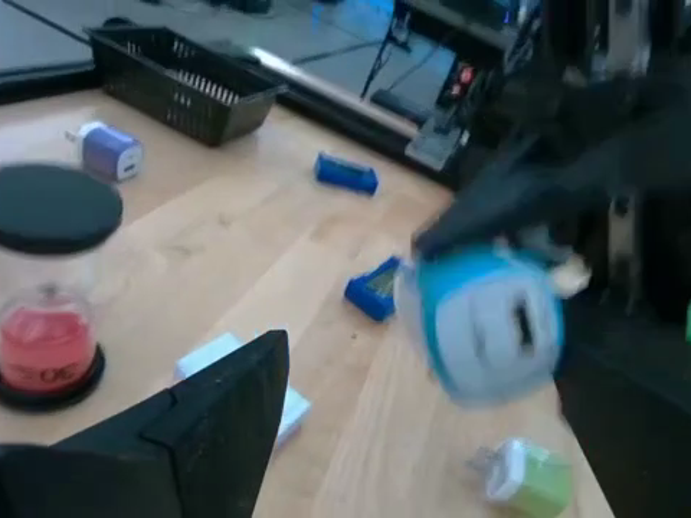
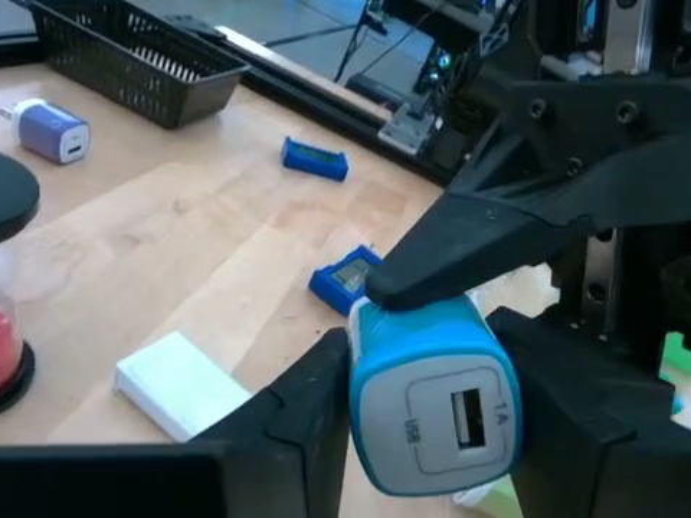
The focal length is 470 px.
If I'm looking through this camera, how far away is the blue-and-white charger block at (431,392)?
Approximately 75mm.
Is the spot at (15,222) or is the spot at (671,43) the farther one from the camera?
The spot at (15,222).
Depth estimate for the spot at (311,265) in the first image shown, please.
Approximately 353mm.
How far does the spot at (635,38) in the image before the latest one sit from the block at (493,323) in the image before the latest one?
Approximately 102mm.
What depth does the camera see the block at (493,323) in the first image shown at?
Approximately 94mm.
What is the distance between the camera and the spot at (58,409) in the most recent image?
Approximately 201mm.
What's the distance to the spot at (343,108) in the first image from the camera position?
Approximately 606mm.
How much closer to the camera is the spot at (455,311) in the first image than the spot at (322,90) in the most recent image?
506mm.
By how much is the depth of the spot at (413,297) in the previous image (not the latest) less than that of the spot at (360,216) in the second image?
322mm.
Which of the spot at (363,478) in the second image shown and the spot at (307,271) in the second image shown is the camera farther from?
The spot at (307,271) in the second image shown.
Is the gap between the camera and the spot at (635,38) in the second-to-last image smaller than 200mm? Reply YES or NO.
YES.
